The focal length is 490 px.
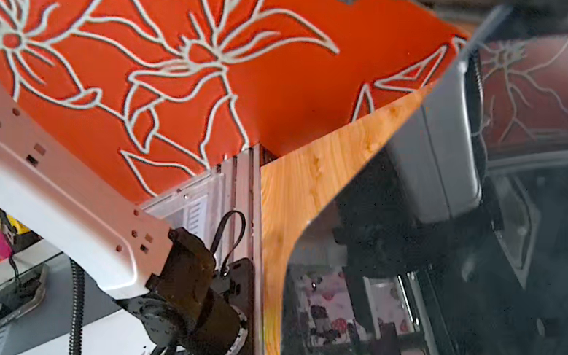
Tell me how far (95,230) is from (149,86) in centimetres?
35.8

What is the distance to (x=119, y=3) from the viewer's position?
2.139ft

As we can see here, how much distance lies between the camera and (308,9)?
2.157 ft

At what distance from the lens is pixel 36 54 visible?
68.9 centimetres

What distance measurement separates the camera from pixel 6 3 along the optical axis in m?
0.65

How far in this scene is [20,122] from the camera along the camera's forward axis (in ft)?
1.24

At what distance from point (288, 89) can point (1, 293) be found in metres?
0.59

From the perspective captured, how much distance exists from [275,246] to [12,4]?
16.14 inches

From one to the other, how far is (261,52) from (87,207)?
36.4 centimetres

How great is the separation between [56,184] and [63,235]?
37 mm

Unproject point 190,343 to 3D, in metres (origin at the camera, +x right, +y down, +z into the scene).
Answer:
(-0.089, 0.153, 0.474)

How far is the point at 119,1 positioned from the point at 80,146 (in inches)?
8.79

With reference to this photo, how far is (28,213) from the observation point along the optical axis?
0.38m

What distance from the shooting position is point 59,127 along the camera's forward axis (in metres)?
0.75

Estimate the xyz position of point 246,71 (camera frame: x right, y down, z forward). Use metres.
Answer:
(-0.046, -0.131, 0.705)

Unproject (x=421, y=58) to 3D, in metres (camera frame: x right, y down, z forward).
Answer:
(0.196, -0.153, 0.700)

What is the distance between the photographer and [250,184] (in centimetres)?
71.4

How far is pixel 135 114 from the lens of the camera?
0.74 meters
